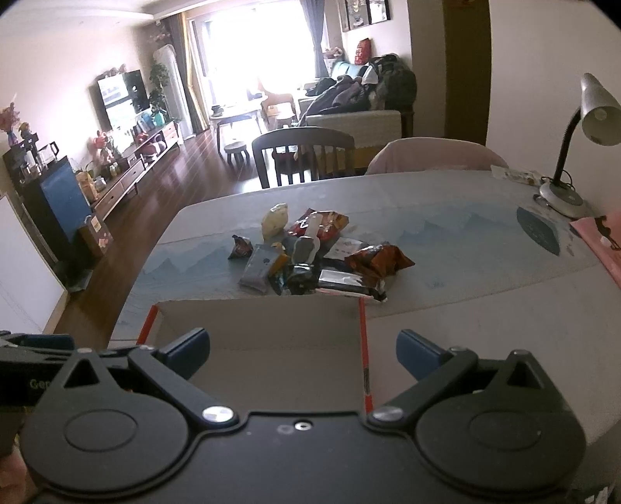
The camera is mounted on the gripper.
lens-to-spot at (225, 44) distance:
3.53 metres
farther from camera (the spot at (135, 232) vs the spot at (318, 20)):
The spot at (318, 20)
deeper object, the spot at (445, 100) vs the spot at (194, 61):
The spot at (194, 61)
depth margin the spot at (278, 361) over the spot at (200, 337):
0.27 metres
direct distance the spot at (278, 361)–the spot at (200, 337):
0.29 metres
